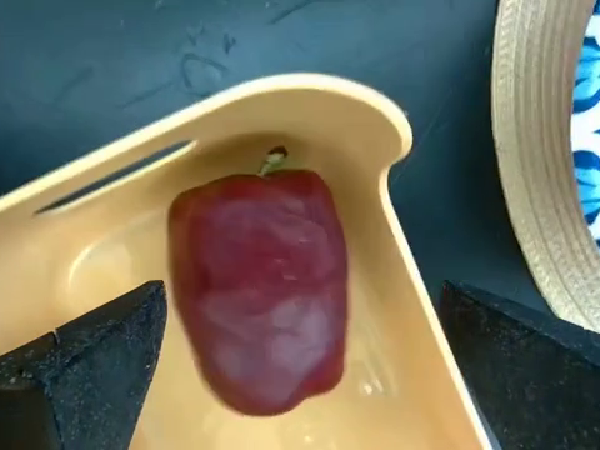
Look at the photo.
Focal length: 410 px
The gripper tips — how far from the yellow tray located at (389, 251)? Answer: 4.2cm
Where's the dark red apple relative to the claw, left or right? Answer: Left
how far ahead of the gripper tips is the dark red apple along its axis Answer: 1.3cm
